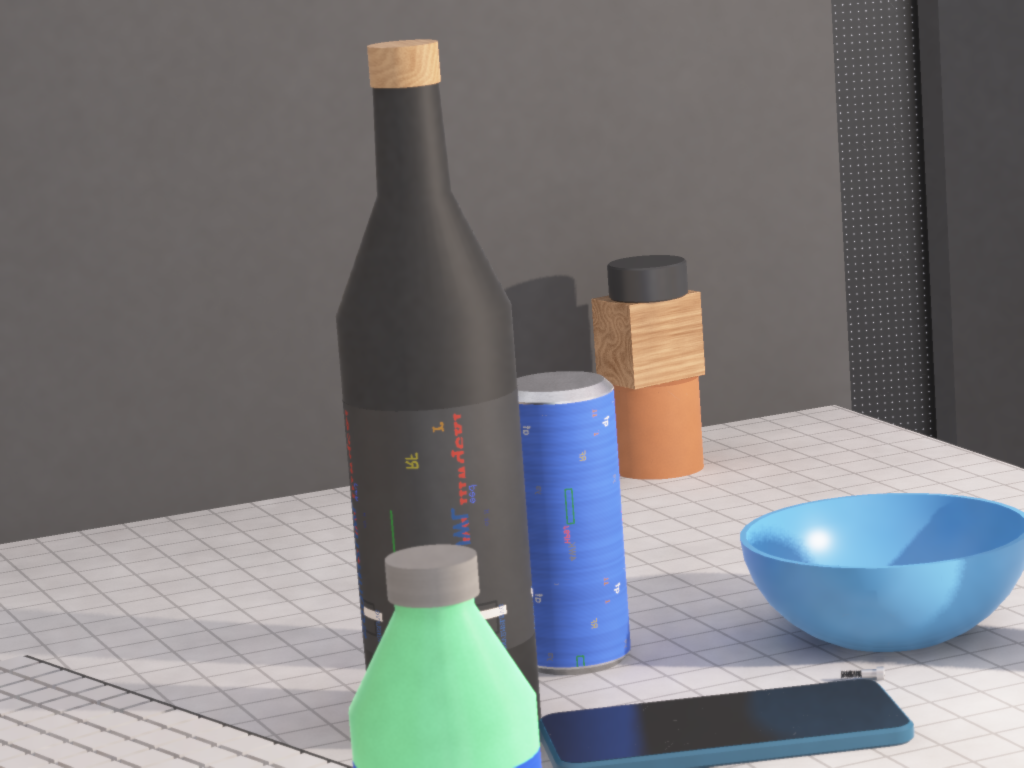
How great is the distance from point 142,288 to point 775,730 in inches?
23.36

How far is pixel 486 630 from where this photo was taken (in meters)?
0.992

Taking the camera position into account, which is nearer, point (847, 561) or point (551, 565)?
point (551, 565)

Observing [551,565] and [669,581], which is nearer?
[551,565]

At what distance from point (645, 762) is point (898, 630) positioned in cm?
17.4

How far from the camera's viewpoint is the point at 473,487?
1.295m

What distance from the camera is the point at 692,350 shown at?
1774 mm

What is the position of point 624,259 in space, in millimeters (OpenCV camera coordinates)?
(66, -73, 1779)

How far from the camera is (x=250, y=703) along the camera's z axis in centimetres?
140.0

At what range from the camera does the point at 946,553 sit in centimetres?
147.5

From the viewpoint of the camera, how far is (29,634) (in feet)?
5.056

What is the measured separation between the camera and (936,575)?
1362 millimetres

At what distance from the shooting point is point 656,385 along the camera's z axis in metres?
1.762

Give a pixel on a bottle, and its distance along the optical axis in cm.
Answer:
(441,676), 97.7 cm

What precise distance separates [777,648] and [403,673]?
1.553 feet

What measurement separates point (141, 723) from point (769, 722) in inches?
10.73

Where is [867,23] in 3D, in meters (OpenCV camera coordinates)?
(0.470, -0.476, 4.025)

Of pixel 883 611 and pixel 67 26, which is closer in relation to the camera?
pixel 883 611
